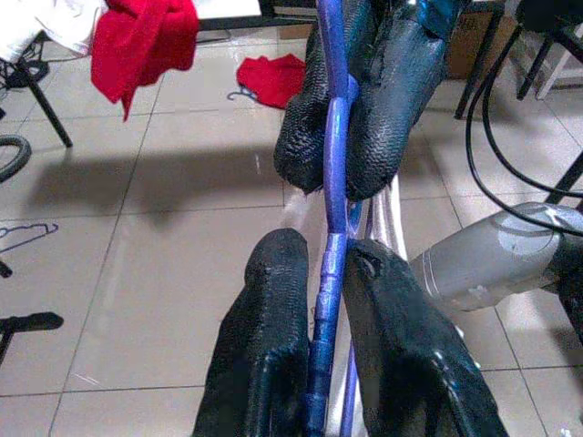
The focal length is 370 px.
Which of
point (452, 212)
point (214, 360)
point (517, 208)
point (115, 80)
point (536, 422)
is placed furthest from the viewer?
point (452, 212)

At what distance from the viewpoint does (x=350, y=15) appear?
0.321 feet

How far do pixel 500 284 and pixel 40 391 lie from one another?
1022 millimetres

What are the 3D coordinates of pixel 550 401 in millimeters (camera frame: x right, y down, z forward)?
(602, 427, 860)

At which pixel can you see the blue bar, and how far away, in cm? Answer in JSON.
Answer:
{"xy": [331, 300], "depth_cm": 8.2}

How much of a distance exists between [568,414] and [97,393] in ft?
3.616

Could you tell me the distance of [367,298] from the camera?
0.073 metres

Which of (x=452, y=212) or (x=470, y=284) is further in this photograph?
(x=452, y=212)

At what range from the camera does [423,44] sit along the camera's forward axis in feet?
0.312

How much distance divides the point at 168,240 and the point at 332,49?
3.635 ft

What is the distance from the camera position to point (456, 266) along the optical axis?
41.2 cm

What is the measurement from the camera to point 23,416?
0.854 metres

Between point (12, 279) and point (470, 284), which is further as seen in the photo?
point (12, 279)

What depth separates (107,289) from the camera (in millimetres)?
1024

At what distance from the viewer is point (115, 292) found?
102.0 cm

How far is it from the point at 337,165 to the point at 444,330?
41 mm

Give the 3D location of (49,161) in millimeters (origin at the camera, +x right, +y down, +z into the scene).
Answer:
(-876, -209, 1314)

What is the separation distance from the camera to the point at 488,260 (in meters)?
0.382
